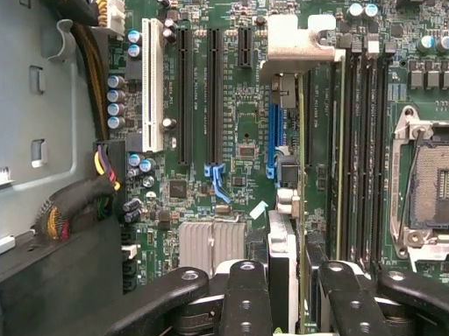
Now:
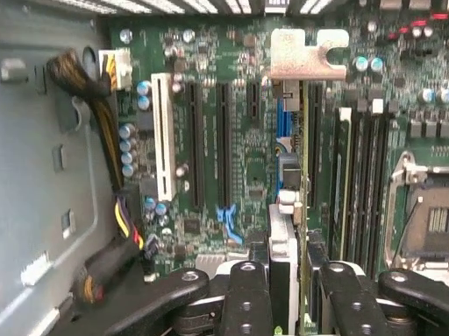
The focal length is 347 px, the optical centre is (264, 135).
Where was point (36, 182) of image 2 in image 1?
[6, 88]
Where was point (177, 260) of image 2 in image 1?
[161, 229]
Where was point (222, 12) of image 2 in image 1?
out of view
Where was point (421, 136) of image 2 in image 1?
[423, 86]
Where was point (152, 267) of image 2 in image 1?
[132, 234]
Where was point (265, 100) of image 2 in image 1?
[257, 50]
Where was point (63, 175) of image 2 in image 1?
[39, 99]
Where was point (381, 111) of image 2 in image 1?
[377, 52]
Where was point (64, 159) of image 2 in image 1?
[42, 82]
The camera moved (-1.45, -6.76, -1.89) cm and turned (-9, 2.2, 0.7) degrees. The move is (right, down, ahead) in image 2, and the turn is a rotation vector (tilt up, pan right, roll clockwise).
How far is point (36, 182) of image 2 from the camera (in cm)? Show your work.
In image 1: (6, 88)
Lens distortion: small
Corrected for the turn = (6, 88) rotated by (9, -2.2, -0.7) degrees = (-26, 32)
Disparity in y = 32 - 182 = -150 px
Pixels from centre = 32 - 135 = -103 px
Depth = (focal length × move down - pixels from centre × move ahead) / disparity = (347 × (-6.76) - (-103) × (-1.89)) / (-150) = (-2345.72 - 194.67) / (-150) = -2540.39 / (-150) = 16.9 cm
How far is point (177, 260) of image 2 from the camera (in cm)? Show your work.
In image 1: (161, 229)
Lens distortion: small
Corrected for the turn = (161, 229) rotated by (9, -2.2, -0.7) degrees = (150, 174)
Disparity in y = 174 - 260 = -86 px
Pixels from centre = 174 - 135 = 39 px
Depth = (focal length × move down - pixels from centre × move ahead) / disparity = (347 × (-6.76) - 39 × (-1.89)) / (-86) = (-2345.72 - (-73.71)) / (-86) = -2272.01 / (-86) = 26.4 cm
